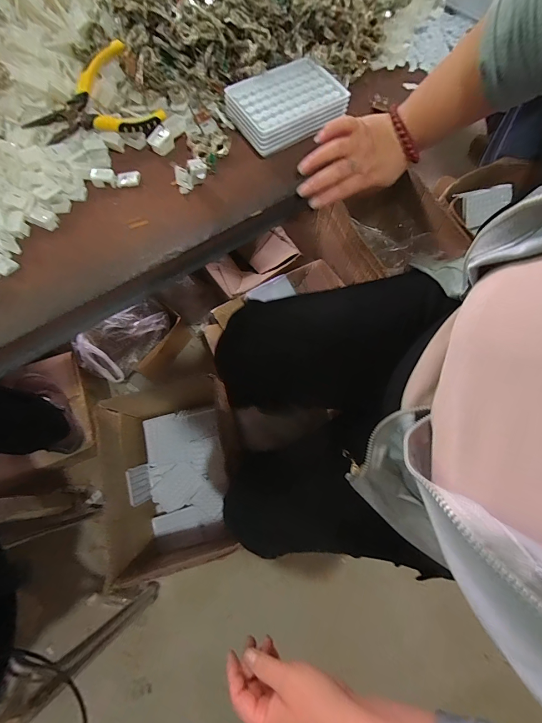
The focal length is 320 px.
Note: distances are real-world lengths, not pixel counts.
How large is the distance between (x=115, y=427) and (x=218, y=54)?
776 millimetres

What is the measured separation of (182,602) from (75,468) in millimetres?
501

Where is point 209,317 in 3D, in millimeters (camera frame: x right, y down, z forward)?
(-218, -154, 1127)

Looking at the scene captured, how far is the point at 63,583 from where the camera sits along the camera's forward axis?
82.8 cm

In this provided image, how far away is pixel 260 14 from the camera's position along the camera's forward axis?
41.8cm

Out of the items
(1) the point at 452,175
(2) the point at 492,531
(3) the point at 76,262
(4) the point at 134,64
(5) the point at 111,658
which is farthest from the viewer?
(1) the point at 452,175

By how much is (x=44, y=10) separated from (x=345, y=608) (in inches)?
53.91

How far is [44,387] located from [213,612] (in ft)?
2.592

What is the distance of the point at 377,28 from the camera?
0.465 meters

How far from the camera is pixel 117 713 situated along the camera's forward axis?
0.790 meters

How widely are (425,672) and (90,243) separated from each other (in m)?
1.193

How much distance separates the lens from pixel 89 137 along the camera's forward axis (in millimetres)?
404

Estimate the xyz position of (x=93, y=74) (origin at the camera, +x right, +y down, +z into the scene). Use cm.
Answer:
(-21.9, -35.3, 39.3)

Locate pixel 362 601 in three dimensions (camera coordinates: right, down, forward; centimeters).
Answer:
(26.8, 70.0, 93.3)

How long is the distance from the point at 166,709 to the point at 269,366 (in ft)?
3.218

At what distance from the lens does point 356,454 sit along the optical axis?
1.438 ft

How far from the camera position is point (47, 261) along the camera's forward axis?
0.360m

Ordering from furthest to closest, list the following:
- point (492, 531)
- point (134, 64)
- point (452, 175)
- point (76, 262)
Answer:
1. point (452, 175)
2. point (134, 64)
3. point (76, 262)
4. point (492, 531)

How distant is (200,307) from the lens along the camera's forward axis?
1.110 m

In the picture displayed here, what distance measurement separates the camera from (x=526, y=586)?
151 millimetres

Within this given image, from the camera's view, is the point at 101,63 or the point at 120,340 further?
the point at 120,340

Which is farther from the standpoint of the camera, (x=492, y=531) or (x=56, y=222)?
(x=56, y=222)

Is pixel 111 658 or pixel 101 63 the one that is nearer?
pixel 101 63
